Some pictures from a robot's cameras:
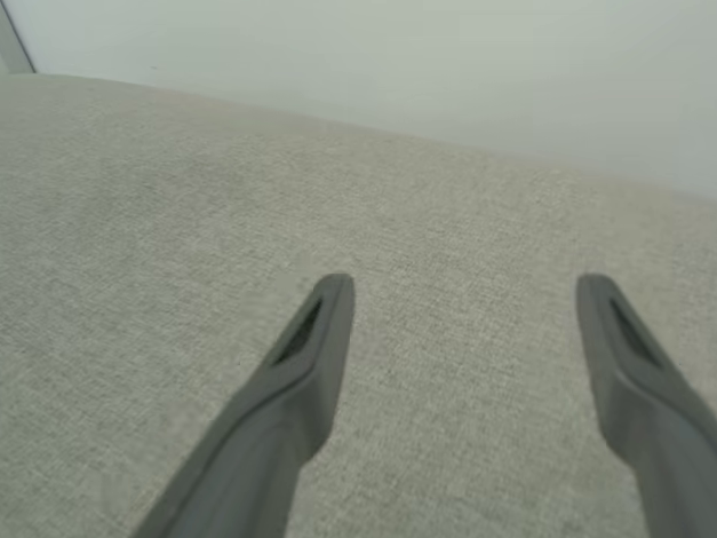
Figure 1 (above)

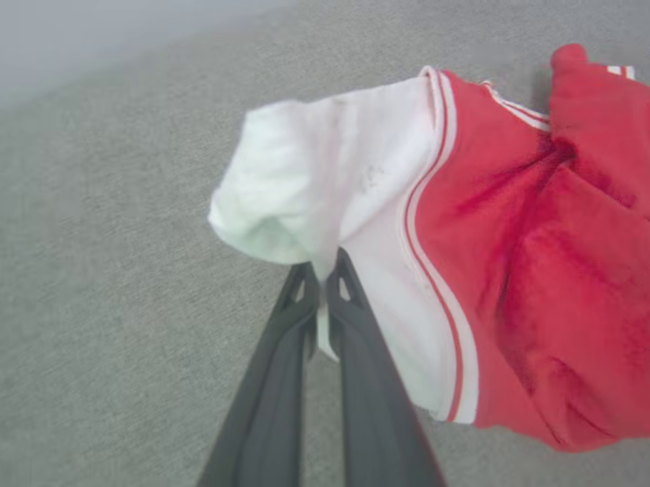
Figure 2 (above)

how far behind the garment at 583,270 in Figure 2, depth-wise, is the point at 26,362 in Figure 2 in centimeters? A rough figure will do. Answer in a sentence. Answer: From the camera, the point at 26,362 in Figure 2 is more distant than the garment at 583,270 in Figure 2 by 3 centimetres.
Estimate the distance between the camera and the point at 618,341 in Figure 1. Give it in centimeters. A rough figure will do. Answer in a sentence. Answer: The estimated depth of the point at 618,341 in Figure 1 from the camera is 8 centimetres.
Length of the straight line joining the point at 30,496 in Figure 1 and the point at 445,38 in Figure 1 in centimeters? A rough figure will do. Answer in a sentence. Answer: As the crow flies, the point at 30,496 in Figure 1 to the point at 445,38 in Figure 1 is 44 centimetres.
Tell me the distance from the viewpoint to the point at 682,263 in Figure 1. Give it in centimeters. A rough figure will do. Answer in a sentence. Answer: The point at 682,263 in Figure 1 appears at a camera distance of 21 centimetres.
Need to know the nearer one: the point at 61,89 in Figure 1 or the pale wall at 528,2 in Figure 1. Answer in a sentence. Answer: Between the point at 61,89 in Figure 1 and the pale wall at 528,2 in Figure 1, the one more in the foreground is the pale wall at 528,2 in Figure 1.
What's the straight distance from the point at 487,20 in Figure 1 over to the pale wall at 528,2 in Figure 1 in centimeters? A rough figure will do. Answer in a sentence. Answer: The 3D distance between the point at 487,20 in Figure 1 and the pale wall at 528,2 in Figure 1 comes to 4 centimetres.
